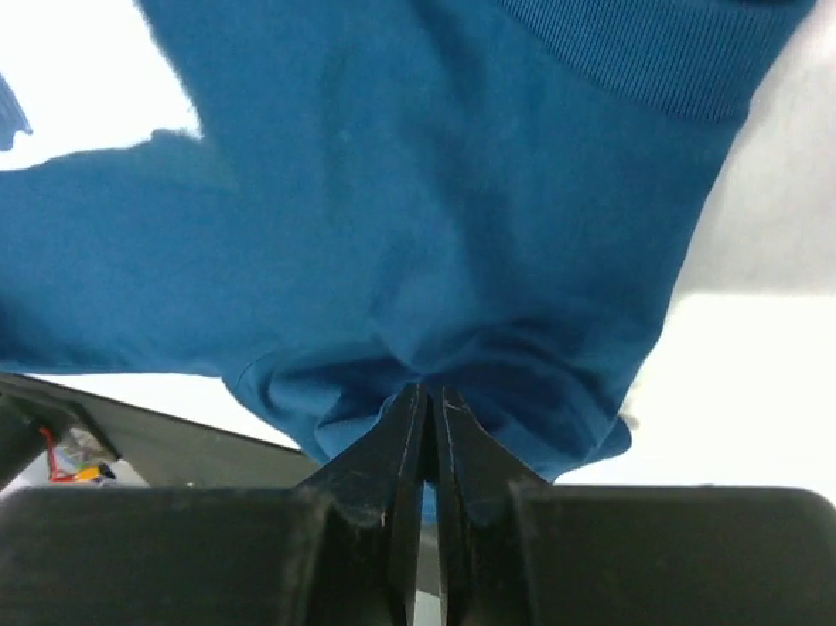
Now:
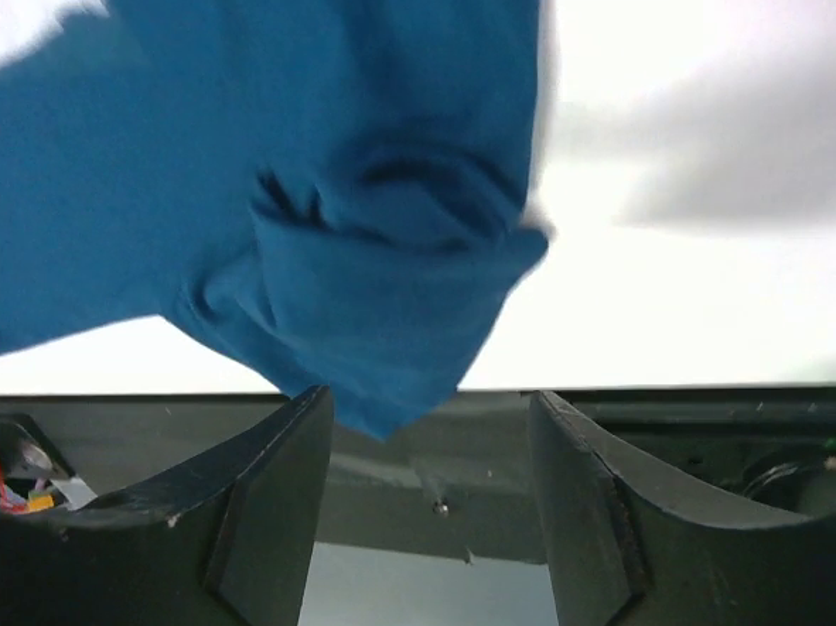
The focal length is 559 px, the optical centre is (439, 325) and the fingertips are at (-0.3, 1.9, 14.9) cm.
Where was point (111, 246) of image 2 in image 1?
[180, 319]
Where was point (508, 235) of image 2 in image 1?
[598, 448]
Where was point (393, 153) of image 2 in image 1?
[493, 350]
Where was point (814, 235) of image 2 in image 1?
out of view
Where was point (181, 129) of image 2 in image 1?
[267, 252]
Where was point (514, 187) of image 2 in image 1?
[609, 402]
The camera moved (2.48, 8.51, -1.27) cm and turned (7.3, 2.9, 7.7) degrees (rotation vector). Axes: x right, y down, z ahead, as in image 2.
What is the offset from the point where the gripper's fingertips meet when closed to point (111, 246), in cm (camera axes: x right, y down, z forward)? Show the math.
In image 1: (180, 319)
Lens distortion: small
Corrected for the turn = (180, 319) rotated by (-7.3, -2.9, -7.7) degrees = (148, 429)
Disparity in y = 429 - 246 = 183 px
Pixels from centre = 429 - 325 = 104 px
Depth = (focal length * move down - pixels from centre * move ahead) / disparity = (559 * 8.51 - 104 * (-1.27)) / 183 = (4757.09 - (-132.08)) / 183 = 4889.17 / 183 = 26.7 cm
Right of the camera ≈ -15.9 cm
Down from the camera ≈ -3.8 cm
From the fingertips = (right, down, depth) - fingertips = (-15.9, -3.8, 26.7) - (-0.3, 1.9, 14.9) = (-15.6, -5.7, 11.8) cm
Between the fingers? no
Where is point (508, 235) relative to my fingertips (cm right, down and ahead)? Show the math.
In image 1: (598, 448)
Lens distortion: small
Corrected for the turn = (598, 448) rotated by (-7.3, -2.9, -7.7) degrees = (593, 501)
Disparity in y = 501 - 235 = 266 px
Pixels from centre = 501 - 325 = 176 px
Depth = (focal length * move down - pixels from centre * move ahead) / disparity = (559 * 8.51 - 176 * (-1.27)) / 266 = (4757.09 - (-223.52)) / 266 = 4980.61 / 266 = 18.7 cm
Right of the camera = (x - centre x) * depth / focal length = (508 - 439) * 18.7 / 559 = 2.3 cm
Down from the camera = (y - centre y) * depth / focal length = (235 - 325) * 18.7 / 559 = -3.0 cm
From the fingertips = (right, down, depth) - fingertips = (2.3, -3.0, 18.7) - (-0.3, 1.9, 14.9) = (2.6, -4.9, 3.8) cm
Between the fingers? no
